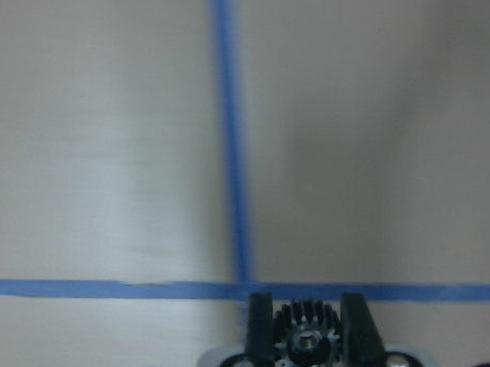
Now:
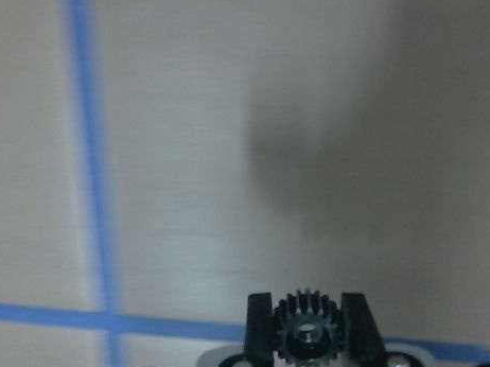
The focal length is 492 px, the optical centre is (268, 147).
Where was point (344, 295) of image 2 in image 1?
on the gripper
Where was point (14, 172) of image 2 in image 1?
out of view
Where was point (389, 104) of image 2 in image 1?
out of view
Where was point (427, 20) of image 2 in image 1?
out of view
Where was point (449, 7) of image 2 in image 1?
out of view
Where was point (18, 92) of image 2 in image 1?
out of view
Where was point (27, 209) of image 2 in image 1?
out of view
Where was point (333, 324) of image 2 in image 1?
on the gripper
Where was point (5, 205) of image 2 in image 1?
out of view
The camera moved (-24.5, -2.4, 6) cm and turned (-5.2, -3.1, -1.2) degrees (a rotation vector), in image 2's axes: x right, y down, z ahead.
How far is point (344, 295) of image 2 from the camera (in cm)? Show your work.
In image 1: it moves with the camera, so can't triangulate
Depth by eye: about 15.4 cm
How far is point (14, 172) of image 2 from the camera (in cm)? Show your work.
In image 1: out of view, so can't triangulate
Depth by eye: about 23.3 cm
